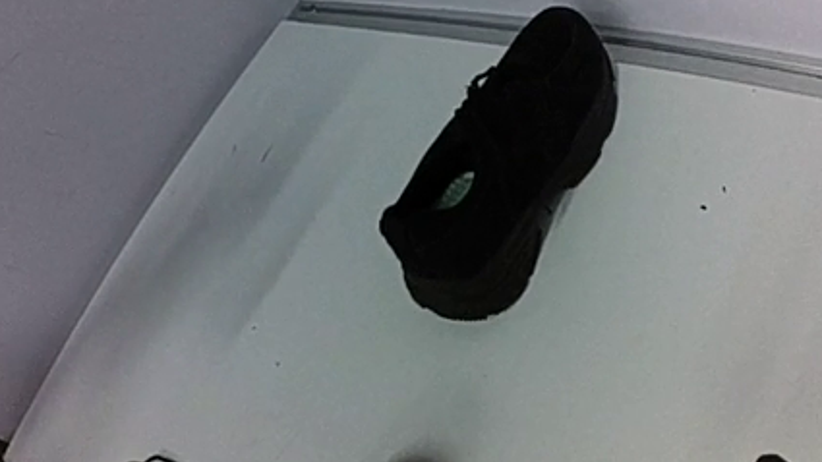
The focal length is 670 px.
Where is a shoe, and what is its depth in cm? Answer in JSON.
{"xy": [465, 229], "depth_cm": 44.9}
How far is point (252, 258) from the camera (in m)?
0.646
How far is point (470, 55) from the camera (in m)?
0.668
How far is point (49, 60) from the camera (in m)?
0.670
